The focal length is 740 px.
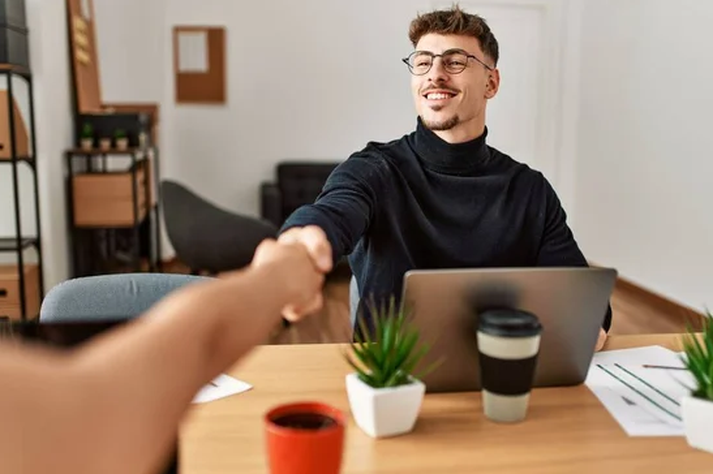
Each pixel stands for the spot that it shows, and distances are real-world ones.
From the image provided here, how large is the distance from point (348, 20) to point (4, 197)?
3501 mm

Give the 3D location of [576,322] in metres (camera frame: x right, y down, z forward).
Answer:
(0.34, 0.13, 1.14)

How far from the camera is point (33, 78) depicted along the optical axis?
3.75m

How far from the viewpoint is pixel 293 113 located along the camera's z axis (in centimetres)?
644

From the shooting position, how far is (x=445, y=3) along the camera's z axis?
645 cm

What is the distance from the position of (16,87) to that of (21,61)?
0.80 feet

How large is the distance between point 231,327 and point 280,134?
5959 mm

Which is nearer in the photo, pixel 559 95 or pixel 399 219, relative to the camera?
pixel 399 219

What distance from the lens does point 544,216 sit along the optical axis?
1812 millimetres

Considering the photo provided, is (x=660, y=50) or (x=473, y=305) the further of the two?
(x=660, y=50)

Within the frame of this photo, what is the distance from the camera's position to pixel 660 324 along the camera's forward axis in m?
4.54

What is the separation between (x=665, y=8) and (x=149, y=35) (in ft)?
12.5

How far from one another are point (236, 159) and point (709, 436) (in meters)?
5.71

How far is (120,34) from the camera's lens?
548cm

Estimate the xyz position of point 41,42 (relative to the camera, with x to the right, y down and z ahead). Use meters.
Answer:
(-1.59, -0.98, 3.75)

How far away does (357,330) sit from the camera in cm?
144

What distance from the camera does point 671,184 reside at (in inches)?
187

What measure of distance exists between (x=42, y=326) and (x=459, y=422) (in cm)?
61

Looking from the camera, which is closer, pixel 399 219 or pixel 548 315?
pixel 548 315

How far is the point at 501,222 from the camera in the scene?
69.8 inches

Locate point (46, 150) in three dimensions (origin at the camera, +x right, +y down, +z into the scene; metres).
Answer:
(-1.58, -0.44, 3.79)

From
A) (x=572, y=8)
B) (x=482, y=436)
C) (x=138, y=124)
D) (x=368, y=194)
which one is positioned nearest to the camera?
(x=482, y=436)

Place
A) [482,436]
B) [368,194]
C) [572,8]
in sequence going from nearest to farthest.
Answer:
[482,436], [368,194], [572,8]
